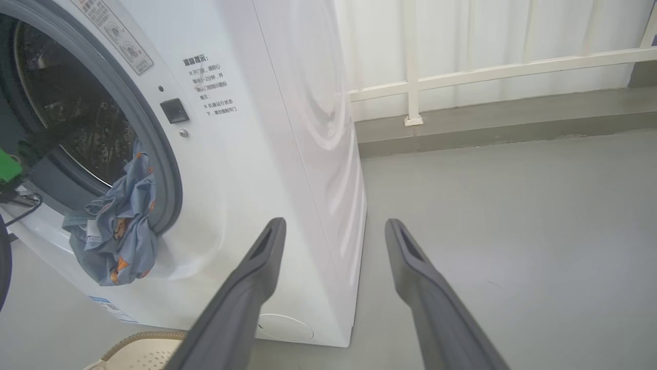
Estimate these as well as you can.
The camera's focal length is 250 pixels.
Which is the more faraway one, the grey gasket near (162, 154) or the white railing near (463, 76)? The more distant is the white railing.
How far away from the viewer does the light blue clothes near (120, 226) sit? Close to 13 inches.
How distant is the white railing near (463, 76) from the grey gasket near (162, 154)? It comes to 40 inches.
